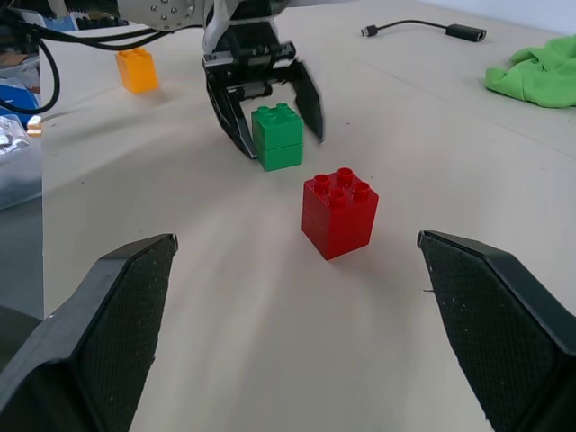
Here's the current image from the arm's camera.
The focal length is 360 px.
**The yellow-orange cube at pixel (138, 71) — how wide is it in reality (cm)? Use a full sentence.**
The true width of the yellow-orange cube at pixel (138, 71) is 3.9 cm.

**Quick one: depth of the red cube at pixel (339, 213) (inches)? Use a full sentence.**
Relative to the camera, the red cube at pixel (339, 213) sits at a depth of 7.5 in.

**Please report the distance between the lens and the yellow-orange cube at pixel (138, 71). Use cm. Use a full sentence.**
The distance from the camera to the yellow-orange cube at pixel (138, 71) is 38.4 cm.

